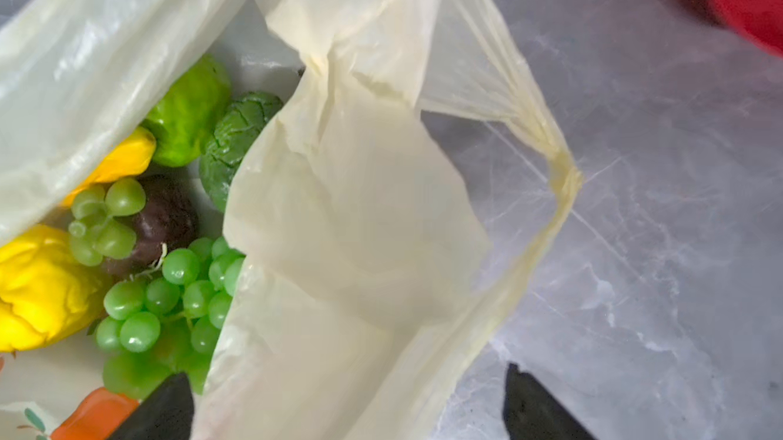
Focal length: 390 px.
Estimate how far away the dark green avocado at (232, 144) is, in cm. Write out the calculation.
Physical span ≈ 6.5 cm
Edges: (206, 192), (261, 92)
Apparent span = √((261 − 206)² + (192 − 92)²) = 114 px
Distance = focal length × physical span ÷ apparent span = 390 × 6.5 ÷ 114 = 22.2 cm
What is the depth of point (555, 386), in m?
0.241
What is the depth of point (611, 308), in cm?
24.5
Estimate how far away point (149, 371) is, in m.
0.208
